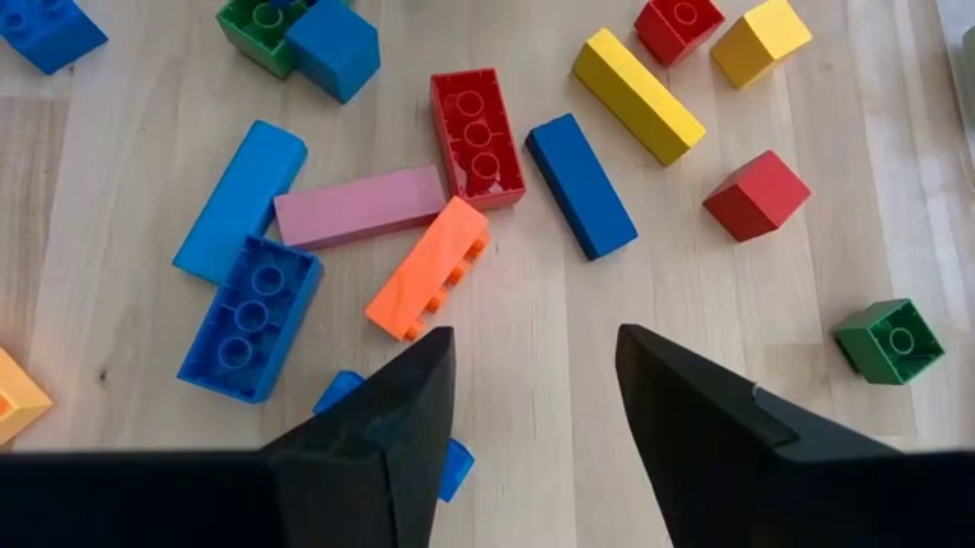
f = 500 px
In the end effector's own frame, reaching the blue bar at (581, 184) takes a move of 3.6 centimeters right, 1.1 centimeters up and 14.7 centimeters forward.
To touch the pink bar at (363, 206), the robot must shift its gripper 6.6 centimeters left, 0.5 centimeters up and 12.5 centimeters forward.
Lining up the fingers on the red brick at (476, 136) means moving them 1.5 centimeters left and 3.4 centimeters up.
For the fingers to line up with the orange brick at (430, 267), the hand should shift 3.3 centimeters left.
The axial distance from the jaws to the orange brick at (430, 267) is 9.8 centimeters.
